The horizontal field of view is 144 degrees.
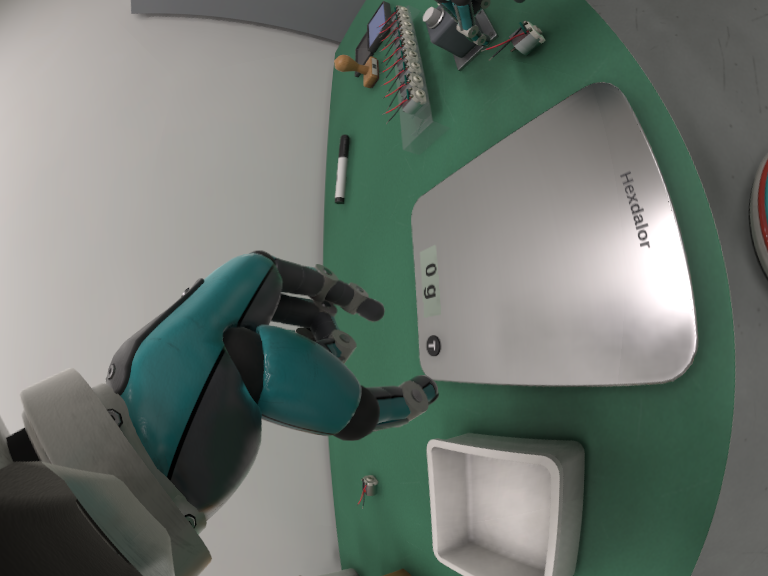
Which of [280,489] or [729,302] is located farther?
[280,489]

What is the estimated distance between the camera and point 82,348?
1.167ft

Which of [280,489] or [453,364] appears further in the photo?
[280,489]

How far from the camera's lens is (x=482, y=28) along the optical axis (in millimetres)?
215

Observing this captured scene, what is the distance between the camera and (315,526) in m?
0.49

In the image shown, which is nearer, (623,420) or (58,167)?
(623,420)

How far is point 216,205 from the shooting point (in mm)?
535

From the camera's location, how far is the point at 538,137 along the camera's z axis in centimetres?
16.3

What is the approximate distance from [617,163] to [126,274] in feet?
2.21

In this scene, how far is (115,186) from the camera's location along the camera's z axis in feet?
1.40

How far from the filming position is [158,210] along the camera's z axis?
47.3cm

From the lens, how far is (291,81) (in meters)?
0.67

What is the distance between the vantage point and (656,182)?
0.326 ft

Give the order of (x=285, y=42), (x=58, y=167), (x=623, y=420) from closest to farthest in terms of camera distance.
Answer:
(x=623, y=420), (x=58, y=167), (x=285, y=42)

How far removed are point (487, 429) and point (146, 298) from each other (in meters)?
0.57

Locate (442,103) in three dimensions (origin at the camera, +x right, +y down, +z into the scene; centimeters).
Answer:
(6.2, -19.7, 28.1)

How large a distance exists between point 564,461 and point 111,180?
2.575 ft

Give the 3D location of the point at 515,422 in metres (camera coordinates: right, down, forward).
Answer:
(0.093, 0.095, 0.189)

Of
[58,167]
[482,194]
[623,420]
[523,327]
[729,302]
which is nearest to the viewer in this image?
[729,302]

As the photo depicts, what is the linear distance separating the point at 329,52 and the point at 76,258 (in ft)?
2.91

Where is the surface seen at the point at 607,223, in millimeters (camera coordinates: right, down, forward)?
(115, -33, 126)

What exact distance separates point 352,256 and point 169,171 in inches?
17.30

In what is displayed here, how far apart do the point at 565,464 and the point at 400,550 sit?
30.6cm
